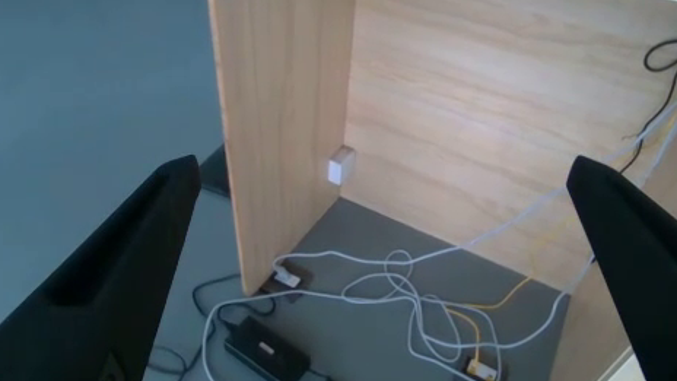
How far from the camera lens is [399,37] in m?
1.13

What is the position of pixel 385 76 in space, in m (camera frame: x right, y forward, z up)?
(0.122, 1.202, 0.287)

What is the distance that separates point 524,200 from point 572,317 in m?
0.31

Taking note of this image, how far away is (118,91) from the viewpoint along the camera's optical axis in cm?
192.6

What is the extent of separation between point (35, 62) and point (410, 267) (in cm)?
180.3

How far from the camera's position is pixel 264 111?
958 mm

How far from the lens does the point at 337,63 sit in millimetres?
1152

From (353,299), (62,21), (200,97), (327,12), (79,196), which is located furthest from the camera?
(62,21)

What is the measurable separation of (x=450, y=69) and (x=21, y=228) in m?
1.30

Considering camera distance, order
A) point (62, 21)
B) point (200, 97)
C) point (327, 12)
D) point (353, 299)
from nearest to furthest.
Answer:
point (327, 12) → point (353, 299) → point (200, 97) → point (62, 21)

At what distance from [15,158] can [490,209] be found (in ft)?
5.10

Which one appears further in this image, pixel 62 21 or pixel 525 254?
pixel 62 21

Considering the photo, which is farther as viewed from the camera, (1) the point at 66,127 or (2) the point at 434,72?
(1) the point at 66,127

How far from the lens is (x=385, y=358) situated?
1178mm

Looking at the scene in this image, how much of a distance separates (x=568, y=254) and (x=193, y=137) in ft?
4.23

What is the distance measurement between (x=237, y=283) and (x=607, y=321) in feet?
2.91

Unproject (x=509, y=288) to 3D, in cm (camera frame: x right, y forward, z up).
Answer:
(47.9, 131.0, -27.3)

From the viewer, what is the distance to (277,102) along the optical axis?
0.99 metres

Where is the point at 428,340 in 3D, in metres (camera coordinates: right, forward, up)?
(0.231, 1.209, -0.385)

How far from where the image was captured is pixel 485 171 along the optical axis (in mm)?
1224

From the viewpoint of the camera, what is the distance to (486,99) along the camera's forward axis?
1112 mm

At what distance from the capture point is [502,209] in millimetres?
1264

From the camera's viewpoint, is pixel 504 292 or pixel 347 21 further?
pixel 504 292
